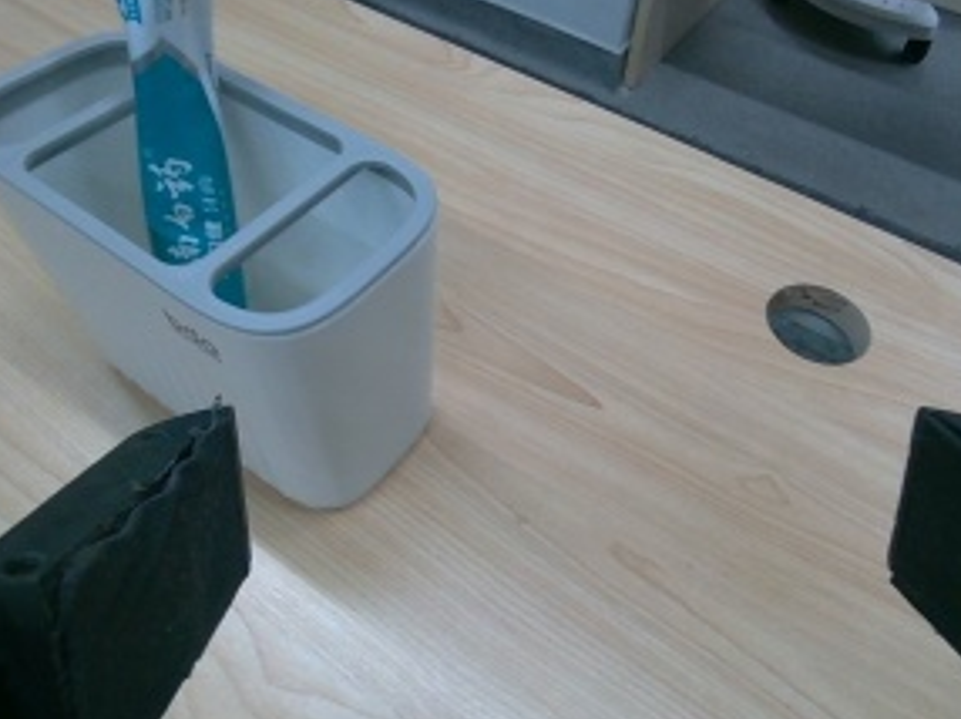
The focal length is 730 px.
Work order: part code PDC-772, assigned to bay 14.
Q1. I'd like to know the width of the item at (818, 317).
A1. 49 millimeters

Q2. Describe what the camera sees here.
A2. A white holder with a grey divided rim stands on a light wooden table, with a teal and white tube upright in it. Two dark gripper fingers reach in from the left and right edges, and there is a hole in the tabletop on the right. Beyond the table edge, a grey floor and part of some furniture are visible.

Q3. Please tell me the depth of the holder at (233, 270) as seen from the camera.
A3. 210 millimeters

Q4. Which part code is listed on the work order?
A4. PDC-772

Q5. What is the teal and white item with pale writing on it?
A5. A tube, likely toothpaste

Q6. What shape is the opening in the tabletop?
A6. The opening in the tabletop is round.

